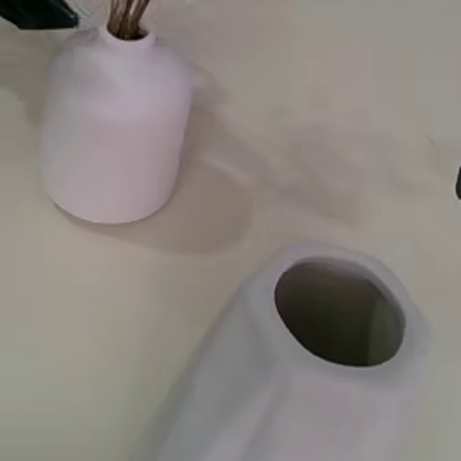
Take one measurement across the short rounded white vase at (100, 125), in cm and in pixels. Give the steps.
Physical span ≈ 6.7 cm
Endpoints: (44, 119), (183, 135)
Span in pixels = √((183 - 44)² + (135 - 119)²) = 140 px
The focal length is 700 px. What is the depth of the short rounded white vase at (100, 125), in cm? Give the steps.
Distance from the camera = focal length × physical span / span in pixels = 700 × 6.7 / 140 = 33.5 cm
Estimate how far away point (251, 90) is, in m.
0.469
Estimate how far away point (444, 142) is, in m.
0.459
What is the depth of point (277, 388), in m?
0.154
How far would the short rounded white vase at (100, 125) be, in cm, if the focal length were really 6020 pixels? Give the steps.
Distance from the camera = focal length × physical span / span in pixels = 6020 × 6.7 / 140 = 288.1 cm
